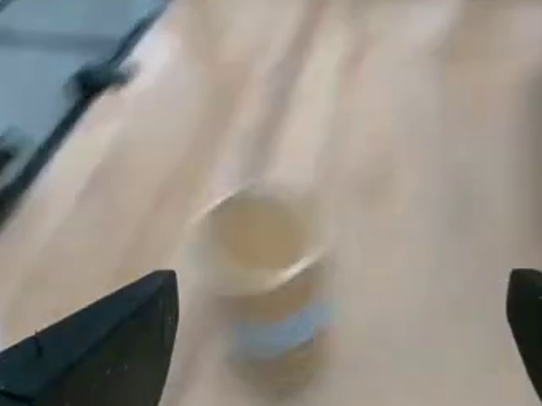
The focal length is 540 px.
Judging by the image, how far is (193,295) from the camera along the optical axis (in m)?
0.35

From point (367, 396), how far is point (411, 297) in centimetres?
7.1

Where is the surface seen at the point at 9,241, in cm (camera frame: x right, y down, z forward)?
(-19.2, 2.8, 39.8)

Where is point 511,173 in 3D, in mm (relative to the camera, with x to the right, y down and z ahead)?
(179, -22, 390)

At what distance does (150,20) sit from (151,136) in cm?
20.7

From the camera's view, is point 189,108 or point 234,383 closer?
point 234,383

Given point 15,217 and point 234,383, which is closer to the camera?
point 234,383

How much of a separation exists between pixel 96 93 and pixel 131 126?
7.1 centimetres

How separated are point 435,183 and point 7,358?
0.36 metres

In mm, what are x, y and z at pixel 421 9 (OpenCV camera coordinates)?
(161, -207, 562)

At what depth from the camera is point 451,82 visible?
1.550ft

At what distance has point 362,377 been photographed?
300 millimetres

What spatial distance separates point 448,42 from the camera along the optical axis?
51.6cm

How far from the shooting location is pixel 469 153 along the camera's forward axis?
40.9 cm

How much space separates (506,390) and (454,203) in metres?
0.14

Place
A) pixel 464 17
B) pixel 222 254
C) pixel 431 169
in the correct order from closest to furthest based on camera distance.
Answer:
pixel 222 254
pixel 431 169
pixel 464 17

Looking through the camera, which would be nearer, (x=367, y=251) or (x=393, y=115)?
(x=367, y=251)

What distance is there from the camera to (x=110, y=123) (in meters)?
0.48

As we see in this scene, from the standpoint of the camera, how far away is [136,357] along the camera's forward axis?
8.5 centimetres

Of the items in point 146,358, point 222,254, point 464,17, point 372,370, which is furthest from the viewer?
point 464,17

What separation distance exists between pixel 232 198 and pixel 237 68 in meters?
0.30

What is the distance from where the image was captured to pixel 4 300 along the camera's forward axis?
363 millimetres

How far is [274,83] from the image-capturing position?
1.635 feet
